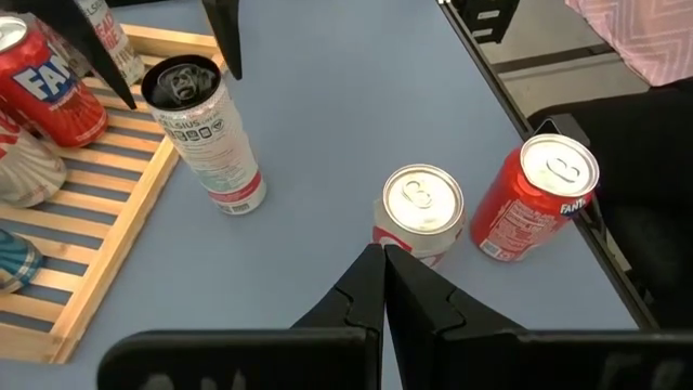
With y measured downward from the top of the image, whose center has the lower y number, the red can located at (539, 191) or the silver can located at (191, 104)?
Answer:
the silver can
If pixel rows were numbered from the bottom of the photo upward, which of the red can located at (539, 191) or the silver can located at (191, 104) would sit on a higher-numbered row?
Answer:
the silver can
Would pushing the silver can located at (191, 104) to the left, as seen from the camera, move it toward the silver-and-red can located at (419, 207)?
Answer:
no
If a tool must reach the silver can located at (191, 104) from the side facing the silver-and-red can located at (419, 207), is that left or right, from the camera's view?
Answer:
right
